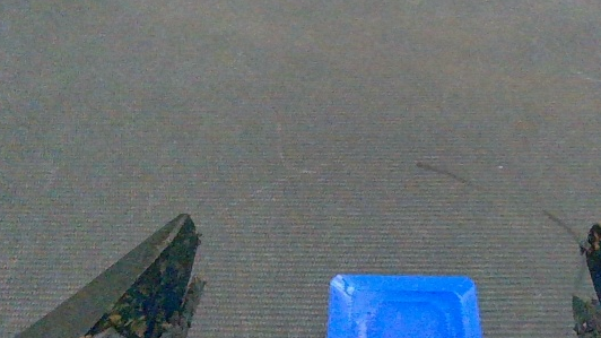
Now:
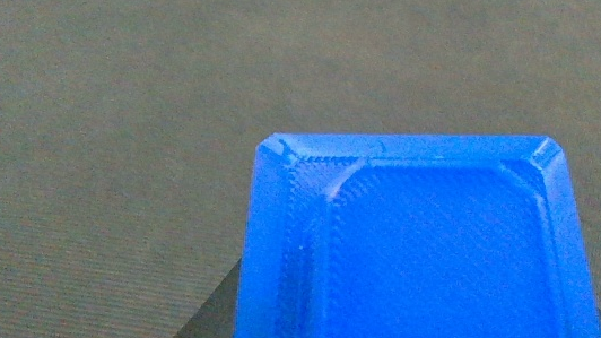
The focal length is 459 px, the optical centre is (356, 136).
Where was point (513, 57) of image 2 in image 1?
[409, 17]
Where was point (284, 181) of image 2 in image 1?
moved
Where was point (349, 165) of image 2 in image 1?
moved
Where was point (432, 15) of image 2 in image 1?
out of view
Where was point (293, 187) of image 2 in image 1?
moved
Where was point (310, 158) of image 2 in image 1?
moved
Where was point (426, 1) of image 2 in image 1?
out of view
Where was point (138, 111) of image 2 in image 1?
[3, 111]
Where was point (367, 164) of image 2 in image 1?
moved
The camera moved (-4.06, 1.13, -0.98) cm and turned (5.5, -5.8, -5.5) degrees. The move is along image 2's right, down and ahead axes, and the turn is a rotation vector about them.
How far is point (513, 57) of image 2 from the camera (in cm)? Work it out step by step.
In image 1: (409, 17)
Lens distortion: small
Corrected for the turn = (409, 17) rotated by (-5.5, 5.8, 5.5) degrees = (464, 69)
Disparity in x = 464 - 513 = -49 px
Pixels from centre = 464 - 356 = 108 px
Depth = (focal length · move right - pixels from centre · move ahead) / disparity = (459 · (-4.06) - 108 · (-0.98)) / (-49) = (-1863.54 - (-105.84)) / (-49) = -1757.7 / (-49) = 35.9 cm
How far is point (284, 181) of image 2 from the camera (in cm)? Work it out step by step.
In image 1: it moved, so can't triangulate
Depth ≈ 6.4 cm
